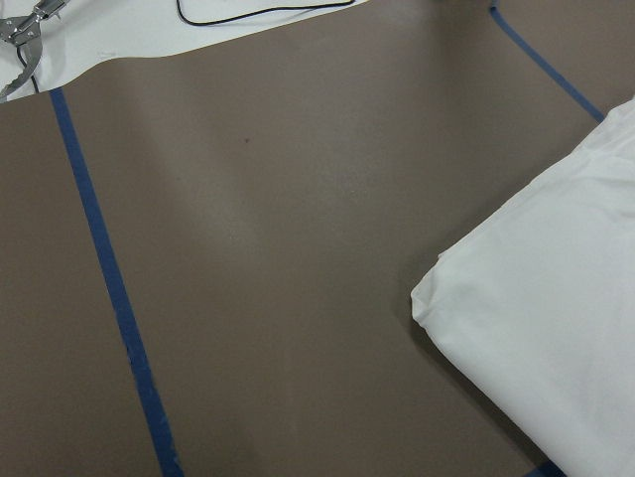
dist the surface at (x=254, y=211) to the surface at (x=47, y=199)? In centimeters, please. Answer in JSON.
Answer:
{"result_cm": 14}
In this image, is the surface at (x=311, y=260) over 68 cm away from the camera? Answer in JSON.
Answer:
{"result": false}
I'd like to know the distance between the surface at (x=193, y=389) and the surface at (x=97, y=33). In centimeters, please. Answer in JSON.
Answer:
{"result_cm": 50}
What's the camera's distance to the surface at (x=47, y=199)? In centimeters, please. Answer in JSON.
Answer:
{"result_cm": 32}
